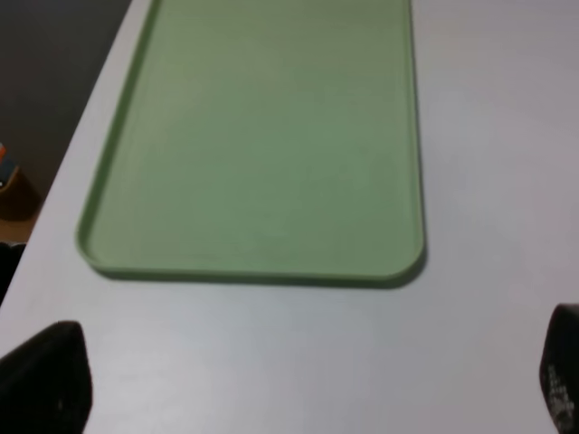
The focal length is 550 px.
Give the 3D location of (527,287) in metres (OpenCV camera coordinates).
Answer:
(0.168, 0.052, 0.392)

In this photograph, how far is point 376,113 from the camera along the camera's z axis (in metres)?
0.49

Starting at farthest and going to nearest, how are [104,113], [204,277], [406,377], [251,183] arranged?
1. [104,113]
2. [251,183]
3. [204,277]
4. [406,377]

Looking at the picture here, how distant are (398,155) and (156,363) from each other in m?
0.25

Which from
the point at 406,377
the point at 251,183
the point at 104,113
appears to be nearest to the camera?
the point at 406,377

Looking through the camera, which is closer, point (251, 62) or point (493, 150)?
point (493, 150)

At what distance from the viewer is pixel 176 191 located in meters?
0.45

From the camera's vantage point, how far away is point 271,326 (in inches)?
15.22

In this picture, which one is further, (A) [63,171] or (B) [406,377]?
(A) [63,171]

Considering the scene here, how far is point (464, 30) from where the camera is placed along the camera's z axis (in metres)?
0.54

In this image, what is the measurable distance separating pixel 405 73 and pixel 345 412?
31.0 cm

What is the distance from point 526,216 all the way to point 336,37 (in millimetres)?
253

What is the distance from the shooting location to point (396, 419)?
0.35m

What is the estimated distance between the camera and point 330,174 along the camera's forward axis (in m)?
0.45

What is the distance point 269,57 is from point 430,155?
0.19 meters

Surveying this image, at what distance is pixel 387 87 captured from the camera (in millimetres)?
504

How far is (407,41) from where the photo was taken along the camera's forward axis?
0.53 meters

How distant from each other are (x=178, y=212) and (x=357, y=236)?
14.4 cm

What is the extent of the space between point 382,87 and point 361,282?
19.8cm

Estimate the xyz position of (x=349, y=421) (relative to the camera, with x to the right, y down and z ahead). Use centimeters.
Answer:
(3.8, 13.1, 35.0)

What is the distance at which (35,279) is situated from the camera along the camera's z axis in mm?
417

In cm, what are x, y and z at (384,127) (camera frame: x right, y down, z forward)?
(8.2, -7.5, 47.7)
